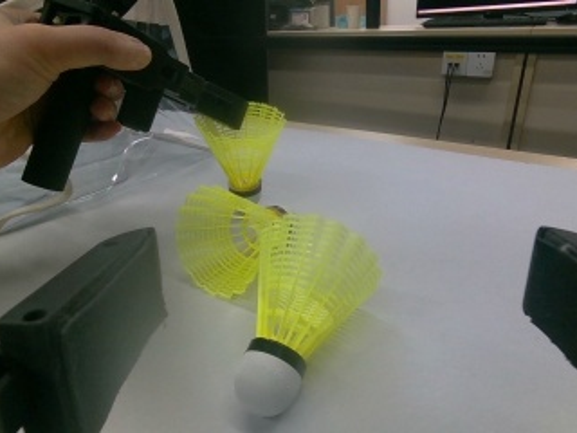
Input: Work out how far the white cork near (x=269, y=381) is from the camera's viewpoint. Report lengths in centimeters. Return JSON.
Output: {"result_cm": 14.9}
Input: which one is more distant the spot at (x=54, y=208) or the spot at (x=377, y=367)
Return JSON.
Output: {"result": "spot at (x=54, y=208)"}
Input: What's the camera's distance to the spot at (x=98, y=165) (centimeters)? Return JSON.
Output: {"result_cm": 45.2}
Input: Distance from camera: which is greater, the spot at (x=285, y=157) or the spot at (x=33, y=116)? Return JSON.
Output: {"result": "spot at (x=285, y=157)"}
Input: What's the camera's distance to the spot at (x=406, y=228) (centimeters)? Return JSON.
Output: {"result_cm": 28.4}
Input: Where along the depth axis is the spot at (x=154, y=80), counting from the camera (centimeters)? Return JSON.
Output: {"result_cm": 23.4}
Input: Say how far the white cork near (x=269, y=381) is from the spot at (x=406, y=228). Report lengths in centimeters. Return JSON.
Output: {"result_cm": 17.3}
